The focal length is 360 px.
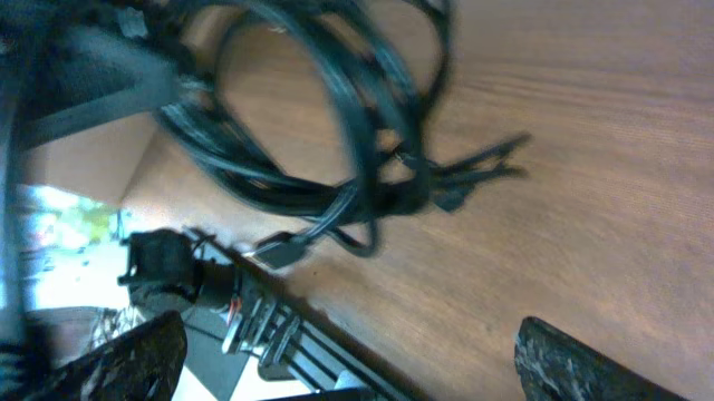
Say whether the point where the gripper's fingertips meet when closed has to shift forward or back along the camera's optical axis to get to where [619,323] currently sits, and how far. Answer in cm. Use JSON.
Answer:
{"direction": "forward", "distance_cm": 18.7}

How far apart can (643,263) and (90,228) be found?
8.487ft

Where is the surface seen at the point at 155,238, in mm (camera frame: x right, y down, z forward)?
(-230, 45, 418)

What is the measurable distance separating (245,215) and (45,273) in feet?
0.896

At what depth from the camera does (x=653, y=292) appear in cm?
27.6

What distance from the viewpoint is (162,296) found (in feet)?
1.296

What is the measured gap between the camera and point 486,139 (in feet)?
1.297

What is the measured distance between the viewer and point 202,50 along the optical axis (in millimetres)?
893

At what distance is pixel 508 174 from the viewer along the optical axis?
14.53 inches

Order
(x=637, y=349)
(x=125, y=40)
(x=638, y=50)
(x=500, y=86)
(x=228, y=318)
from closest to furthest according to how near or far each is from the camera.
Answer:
1. (x=125, y=40)
2. (x=637, y=349)
3. (x=638, y=50)
4. (x=500, y=86)
5. (x=228, y=318)

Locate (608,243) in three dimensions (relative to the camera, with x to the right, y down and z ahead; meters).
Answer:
(0.215, 0.037, 0.302)

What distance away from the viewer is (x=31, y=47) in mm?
125

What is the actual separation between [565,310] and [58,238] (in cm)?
254.6

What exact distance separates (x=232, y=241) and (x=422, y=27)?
1.420 ft

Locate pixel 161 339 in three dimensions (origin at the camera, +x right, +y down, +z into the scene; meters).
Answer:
(-0.044, 0.032, 0.082)

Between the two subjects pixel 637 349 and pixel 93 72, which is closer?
pixel 93 72

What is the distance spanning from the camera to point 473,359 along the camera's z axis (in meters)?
0.333

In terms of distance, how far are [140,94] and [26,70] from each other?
0.128 ft

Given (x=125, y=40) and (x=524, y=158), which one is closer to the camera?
(x=125, y=40)

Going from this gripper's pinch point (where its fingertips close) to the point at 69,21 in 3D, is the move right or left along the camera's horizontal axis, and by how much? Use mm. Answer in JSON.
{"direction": "left", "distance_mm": 96}

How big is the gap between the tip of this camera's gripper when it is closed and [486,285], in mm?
287

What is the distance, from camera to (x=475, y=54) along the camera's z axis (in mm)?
440

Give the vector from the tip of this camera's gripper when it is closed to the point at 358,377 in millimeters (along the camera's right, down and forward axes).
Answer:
(5, 145, 271)

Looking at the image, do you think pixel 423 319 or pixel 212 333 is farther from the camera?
pixel 212 333

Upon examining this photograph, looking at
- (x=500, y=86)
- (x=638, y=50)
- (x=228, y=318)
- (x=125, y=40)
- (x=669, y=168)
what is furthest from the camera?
(x=228, y=318)

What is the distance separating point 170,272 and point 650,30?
1.786 ft

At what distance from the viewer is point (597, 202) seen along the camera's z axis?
317 mm
